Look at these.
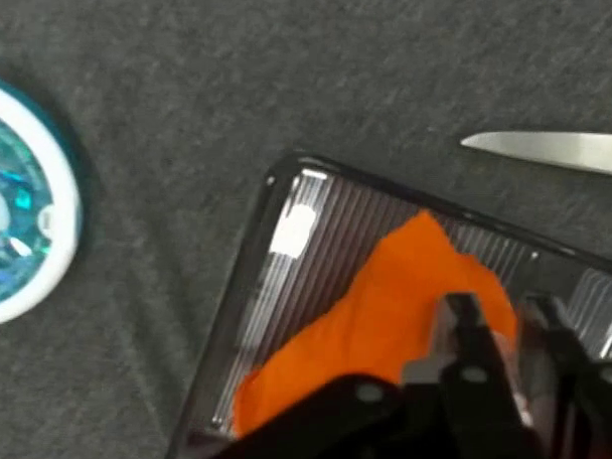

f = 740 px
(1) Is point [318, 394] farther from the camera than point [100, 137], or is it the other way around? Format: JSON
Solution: {"estimate": "point [100, 137]"}
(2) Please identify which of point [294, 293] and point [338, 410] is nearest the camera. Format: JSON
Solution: {"estimate": "point [338, 410]"}
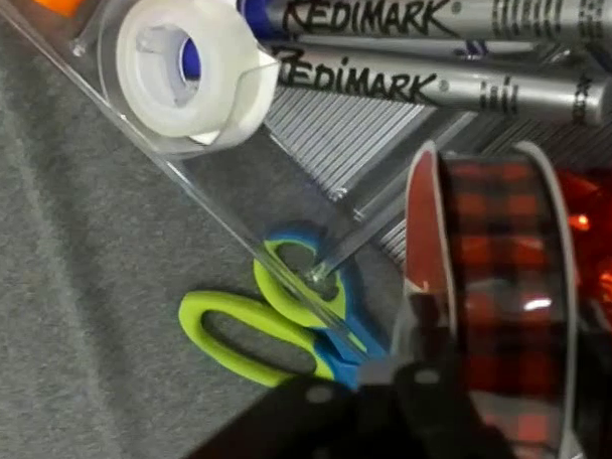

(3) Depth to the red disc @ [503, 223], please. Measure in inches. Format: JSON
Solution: {"estimate_in": 6.4}
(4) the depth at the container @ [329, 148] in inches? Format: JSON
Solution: {"estimate_in": 11.7}
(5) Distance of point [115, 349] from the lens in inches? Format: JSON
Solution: {"estimate_in": 15.3}
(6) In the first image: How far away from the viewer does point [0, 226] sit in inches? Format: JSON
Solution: {"estimate_in": 8.8}
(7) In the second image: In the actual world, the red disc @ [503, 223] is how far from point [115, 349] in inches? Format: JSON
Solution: {"estimate_in": 10.8}
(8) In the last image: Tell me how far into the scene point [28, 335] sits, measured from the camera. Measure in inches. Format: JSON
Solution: {"estimate_in": 16.0}
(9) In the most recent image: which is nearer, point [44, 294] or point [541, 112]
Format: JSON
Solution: {"estimate": "point [541, 112]"}
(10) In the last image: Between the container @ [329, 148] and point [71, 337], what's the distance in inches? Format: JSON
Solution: {"estimate_in": 7.3}
